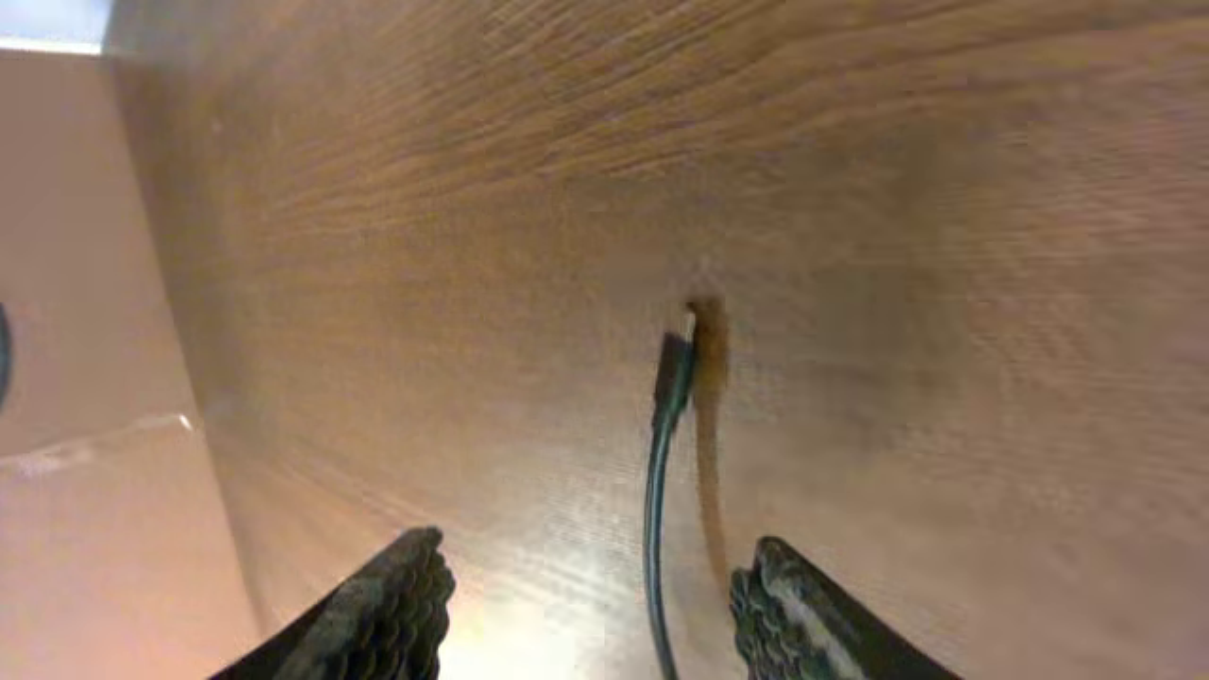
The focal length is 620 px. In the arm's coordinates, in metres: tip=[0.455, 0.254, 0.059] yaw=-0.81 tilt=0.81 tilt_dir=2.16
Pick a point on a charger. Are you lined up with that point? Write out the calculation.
Charger: at (658, 471)
Spot straight below the gripper: (807, 432)
Error right in the image ≈ -0.040 m
Error up in the image ≈ -0.024 m
Image right, in the arm's axes = (cos(yaw), sin(yaw)) = (cos(-0.81), sin(-0.81)) = (0.689, -0.724)
Image up, in the arm's axes = (-sin(yaw), cos(yaw)) = (0.724, 0.689)
Move = error right × image right + error up × image up = -0.040 × (0.689, -0.724) + (-0.024) × (0.724, 0.689) = (-0.045, 0.012) m
Goal = tip + move = (0.455, 0.254) + (-0.045, 0.012) = (0.410, 0.266) m
Distance to move = √((-0.045)² + 0.012²) = 0.047 m
Lined up (within 0.02 m)? 0.047 ≥ 0.02, so no
